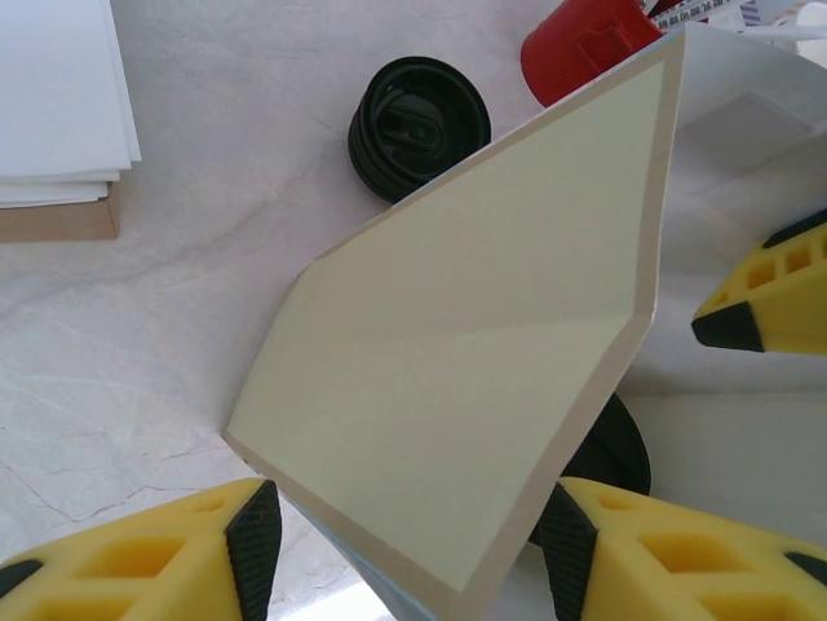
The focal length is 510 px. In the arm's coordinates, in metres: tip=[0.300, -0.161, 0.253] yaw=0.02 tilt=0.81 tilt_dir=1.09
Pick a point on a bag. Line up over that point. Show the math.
Bag: pixel (465, 351)
Going straight down, the gripper lands at: (410, 504)
Error right in the picture ≈ 0.014 m
Error up in the picture ≈ 0.030 m
Picture right, in the arm's axes = (cos(yaw), sin(yaw)) = (cos(0.02), sin(0.02)) = (1.000, 0.020)
Picture up, in the arm's axes = (-sin(yaw), cos(yaw)) = (-0.020, 1.000)
Move = error right × picture right + error up × picture up = 0.014 × (1.000, 0.020) + 0.030 × (-0.020, 1.000) = (0.013, 0.030) m
Goal = tip + move = (0.300, -0.161) + (0.013, 0.030) = (0.313, -0.131) m
Distance to move = √(0.013² + 0.030²) = 0.033 m
Lined up before moving (within 0.02 m)? 0.033 ≥ 0.02, so no
